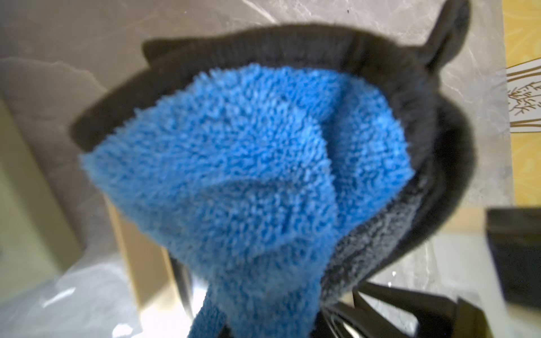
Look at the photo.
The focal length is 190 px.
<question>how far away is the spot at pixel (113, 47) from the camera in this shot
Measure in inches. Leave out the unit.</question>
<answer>4.3</answer>
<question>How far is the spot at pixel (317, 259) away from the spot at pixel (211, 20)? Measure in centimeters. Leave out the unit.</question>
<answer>15.0</answer>
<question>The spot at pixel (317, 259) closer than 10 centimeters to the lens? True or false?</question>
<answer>True</answer>
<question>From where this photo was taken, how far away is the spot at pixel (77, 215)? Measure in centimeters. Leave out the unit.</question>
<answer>10.4</answer>
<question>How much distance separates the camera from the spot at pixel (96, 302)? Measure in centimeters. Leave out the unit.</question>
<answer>10.9</answer>
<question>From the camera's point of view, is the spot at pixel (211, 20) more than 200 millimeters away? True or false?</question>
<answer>False</answer>
